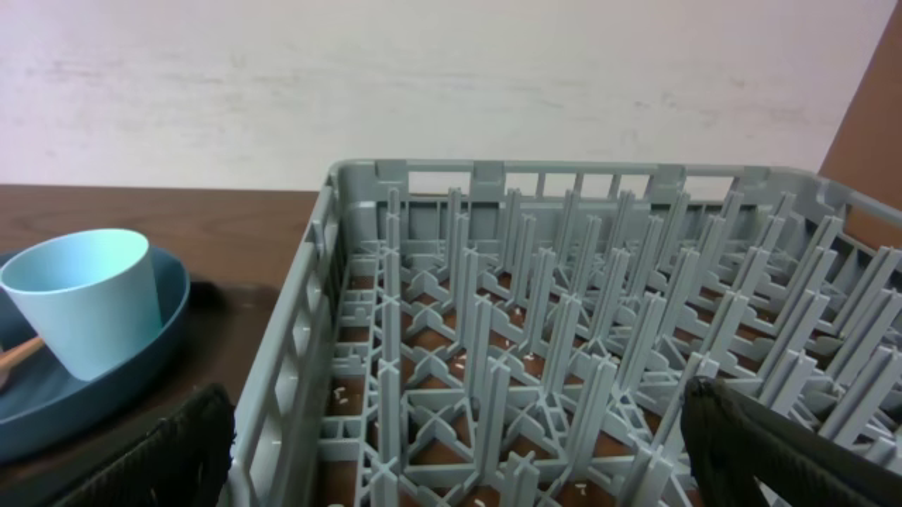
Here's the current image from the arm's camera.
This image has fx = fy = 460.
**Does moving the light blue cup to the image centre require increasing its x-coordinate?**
Yes.

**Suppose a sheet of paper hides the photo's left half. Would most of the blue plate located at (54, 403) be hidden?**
Yes.

